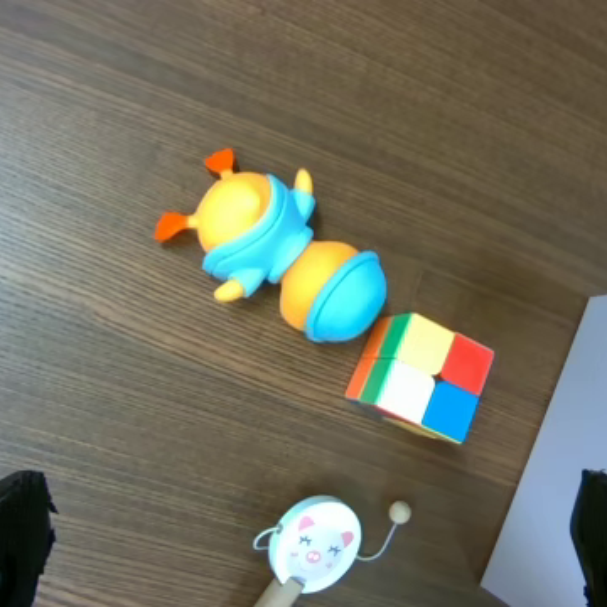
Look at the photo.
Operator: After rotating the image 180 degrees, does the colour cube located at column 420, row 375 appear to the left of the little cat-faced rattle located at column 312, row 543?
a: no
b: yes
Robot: b
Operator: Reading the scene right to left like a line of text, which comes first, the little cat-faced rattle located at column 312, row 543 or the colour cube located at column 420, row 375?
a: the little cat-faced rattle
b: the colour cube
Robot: b
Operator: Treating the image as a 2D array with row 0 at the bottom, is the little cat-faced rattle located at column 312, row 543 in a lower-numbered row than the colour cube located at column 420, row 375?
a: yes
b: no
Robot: a
